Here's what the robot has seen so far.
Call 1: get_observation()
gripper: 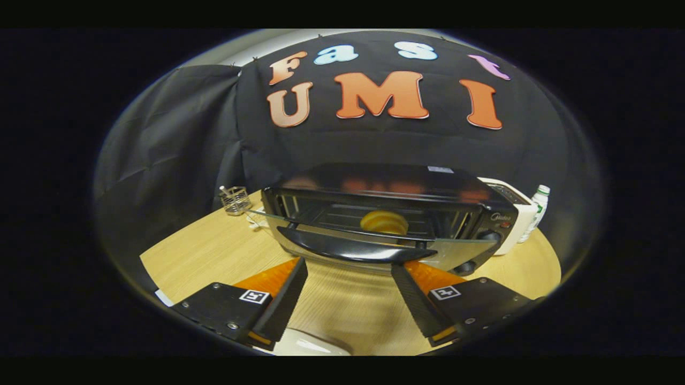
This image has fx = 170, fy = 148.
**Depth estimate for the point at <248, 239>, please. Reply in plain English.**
The point at <248, 239> lies at roughly 40.6 cm from the camera.

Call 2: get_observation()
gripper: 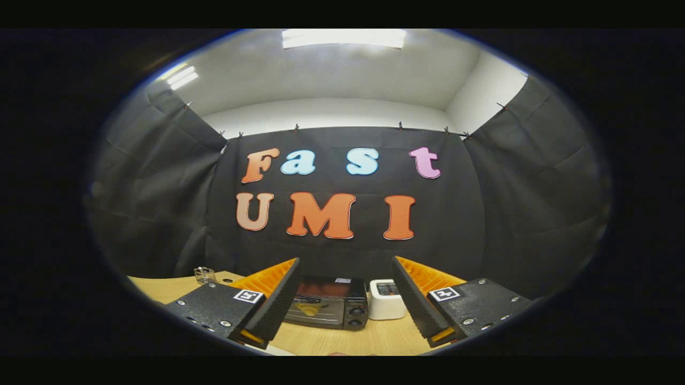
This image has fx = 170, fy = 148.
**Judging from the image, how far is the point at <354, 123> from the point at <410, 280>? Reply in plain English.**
The direct distance between the point at <354, 123> and the point at <410, 280> works out to 191.6 cm.

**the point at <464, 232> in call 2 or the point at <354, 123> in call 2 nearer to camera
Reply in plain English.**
Between the point at <464, 232> in call 2 and the point at <354, 123> in call 2, the lens is nearest to the point at <464, 232> in call 2.

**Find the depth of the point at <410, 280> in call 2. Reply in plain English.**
The camera depth at the point at <410, 280> in call 2 is 9.6 cm.

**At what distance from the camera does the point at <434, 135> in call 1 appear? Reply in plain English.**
The estimated depth of the point at <434, 135> in call 1 from the camera is 54.6 cm.

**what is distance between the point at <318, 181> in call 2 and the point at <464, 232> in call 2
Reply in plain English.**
The point at <318, 181> in call 2 and the point at <464, 232> in call 2 sit about 86.4 cm from each other.

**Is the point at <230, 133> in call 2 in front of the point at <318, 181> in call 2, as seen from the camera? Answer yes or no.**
no

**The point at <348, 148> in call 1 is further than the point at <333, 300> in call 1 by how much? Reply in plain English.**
The point at <348, 148> in call 1 is farther from the camera than the point at <333, 300> in call 1 by 47.6 cm.

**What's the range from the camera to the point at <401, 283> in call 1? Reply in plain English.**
From where the picture was taken, the point at <401, 283> in call 1 is about 11.1 cm away.

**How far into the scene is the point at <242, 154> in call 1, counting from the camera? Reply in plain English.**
Relative to the camera, the point at <242, 154> in call 1 sits at a depth of 97.6 cm.

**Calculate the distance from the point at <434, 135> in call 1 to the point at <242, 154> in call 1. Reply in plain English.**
Going straight from the point at <434, 135> in call 1 to the point at <242, 154> in call 1 covers 112.5 cm.

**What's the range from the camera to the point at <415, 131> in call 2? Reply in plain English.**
From where the picture was taken, the point at <415, 131> in call 2 is about 96.6 cm away.

